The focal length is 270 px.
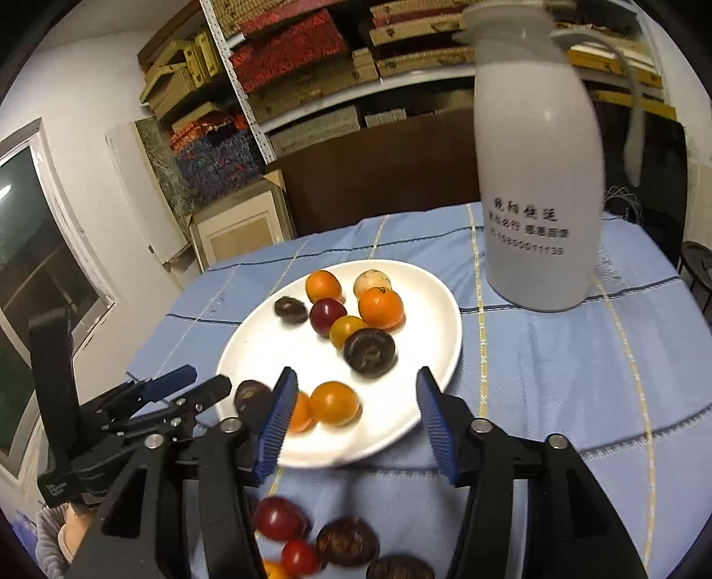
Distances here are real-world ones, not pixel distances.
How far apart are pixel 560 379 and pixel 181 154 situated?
68.13 inches

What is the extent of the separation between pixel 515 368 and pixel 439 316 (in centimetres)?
8.7

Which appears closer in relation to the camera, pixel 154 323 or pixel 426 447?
pixel 426 447

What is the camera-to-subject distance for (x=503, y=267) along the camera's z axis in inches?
9.85

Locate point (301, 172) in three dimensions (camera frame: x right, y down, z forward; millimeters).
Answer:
(-229, -532, 1006)

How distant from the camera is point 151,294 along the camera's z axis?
3.602ft

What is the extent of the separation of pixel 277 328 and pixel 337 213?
841 millimetres

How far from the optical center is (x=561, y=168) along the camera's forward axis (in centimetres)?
15.0

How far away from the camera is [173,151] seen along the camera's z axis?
1.119 m

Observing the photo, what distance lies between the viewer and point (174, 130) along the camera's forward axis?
3.373 ft

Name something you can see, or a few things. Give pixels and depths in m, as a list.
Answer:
- orange [334,403]: 0.197 m

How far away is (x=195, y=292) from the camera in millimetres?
552

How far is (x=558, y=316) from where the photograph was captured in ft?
0.740

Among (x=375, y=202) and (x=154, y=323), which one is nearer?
(x=375, y=202)

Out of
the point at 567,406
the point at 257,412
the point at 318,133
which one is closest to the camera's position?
the point at 257,412

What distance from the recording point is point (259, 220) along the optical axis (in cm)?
112.3

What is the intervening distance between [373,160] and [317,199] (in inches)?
11.12

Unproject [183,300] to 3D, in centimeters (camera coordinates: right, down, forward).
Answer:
(-40.3, -0.7, 54.2)
